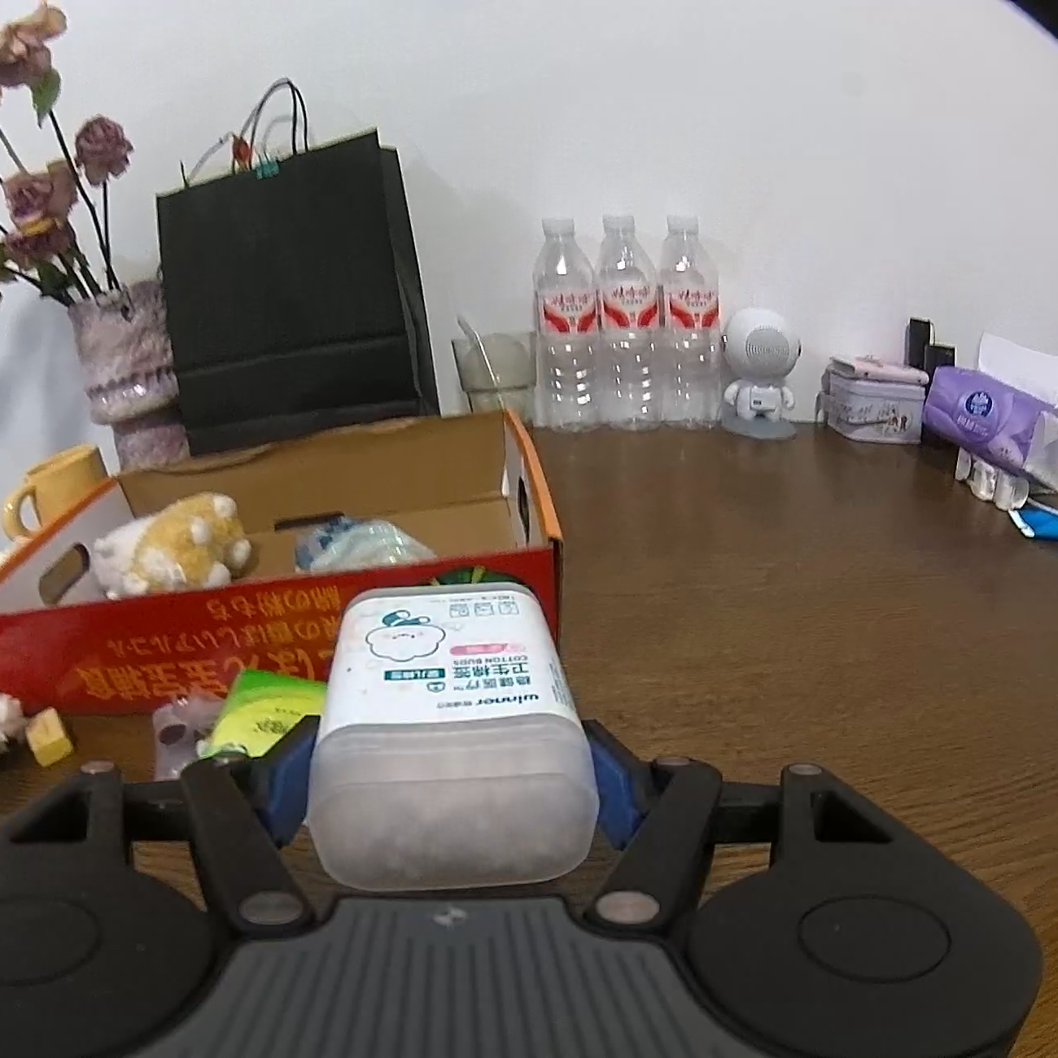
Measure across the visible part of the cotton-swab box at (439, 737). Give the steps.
True size ≈ 5.0 cm
Edge pixels: (315, 743), (584, 731)
Apparent size = √((584 − 315)² + (743 − 731)²) = 269 px
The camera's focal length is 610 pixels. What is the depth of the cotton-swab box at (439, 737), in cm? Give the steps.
Distance from the camera = focal length × true size ÷ apparent size = 610 × 5.0 ÷ 269 = 11.3 cm
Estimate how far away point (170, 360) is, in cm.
59.4
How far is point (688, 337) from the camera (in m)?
0.545
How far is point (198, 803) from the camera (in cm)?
7.8
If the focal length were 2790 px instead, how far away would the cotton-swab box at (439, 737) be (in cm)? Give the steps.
Distance from the camera = focal length × true size ÷ apparent size = 2790 × 5.0 ÷ 269 = 51.9 cm
